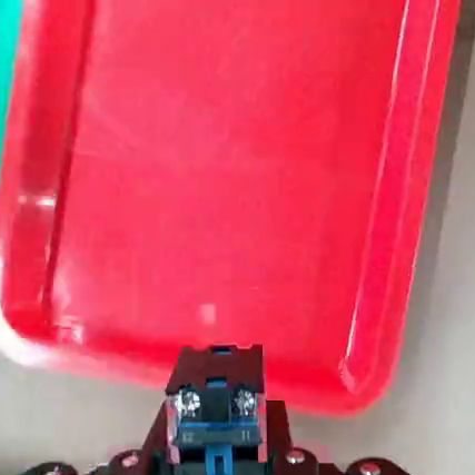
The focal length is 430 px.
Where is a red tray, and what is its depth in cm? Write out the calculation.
Position in the image: (218, 160)
Endpoints: (6, 150), (421, 211)
Size in the image = √((421 − 6)² + (211 − 150)²) = 419 px
Real size ≈ 25.8 cm
Distance from the camera = focal length × real size ÷ size in the image = 430 × 25.8 ÷ 419 = 26.5 cm
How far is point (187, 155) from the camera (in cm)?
29.2
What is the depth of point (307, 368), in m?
0.288
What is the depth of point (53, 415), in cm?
30.1
